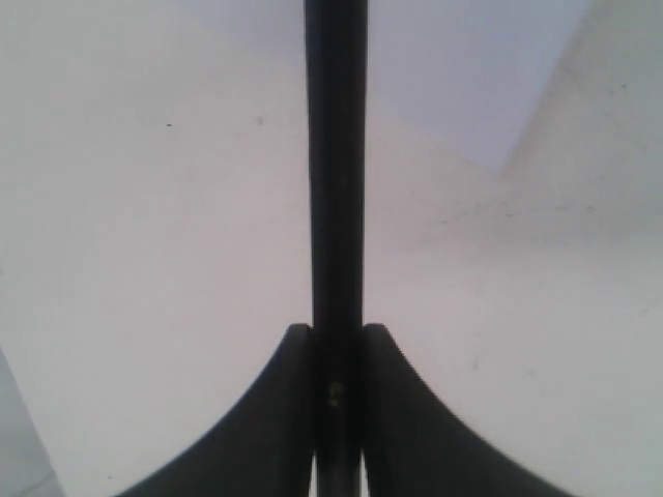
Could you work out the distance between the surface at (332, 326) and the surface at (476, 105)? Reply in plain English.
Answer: About 3.0 inches, straight-line.
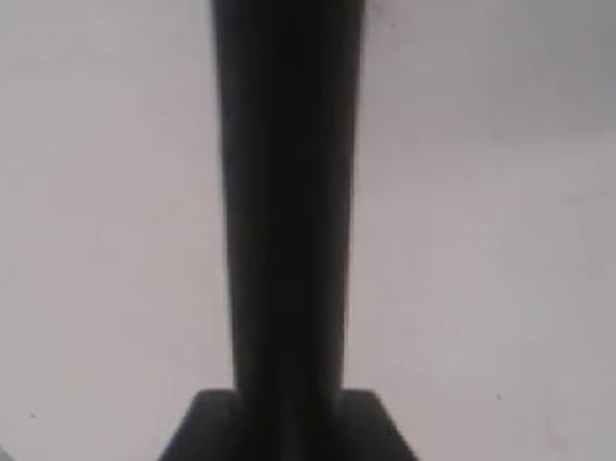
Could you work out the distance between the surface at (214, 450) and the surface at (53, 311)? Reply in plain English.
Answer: About 6.9 inches, straight-line.
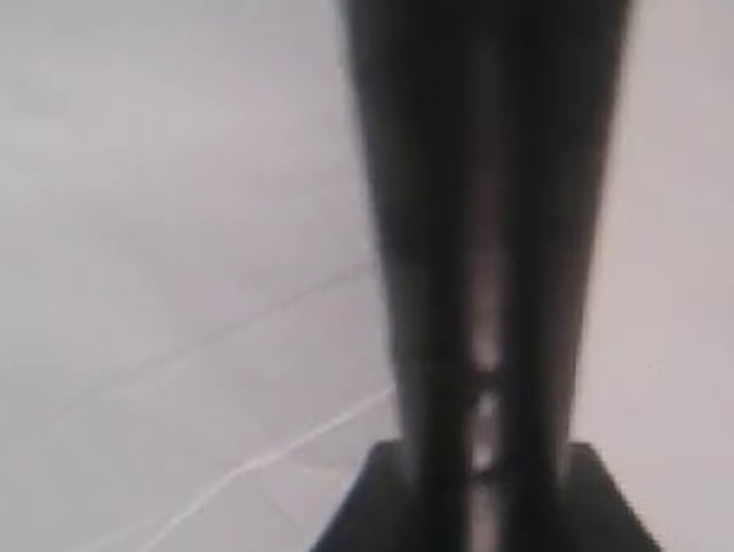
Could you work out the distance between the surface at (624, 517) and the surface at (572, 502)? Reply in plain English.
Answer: About 0.2 inches, straight-line.
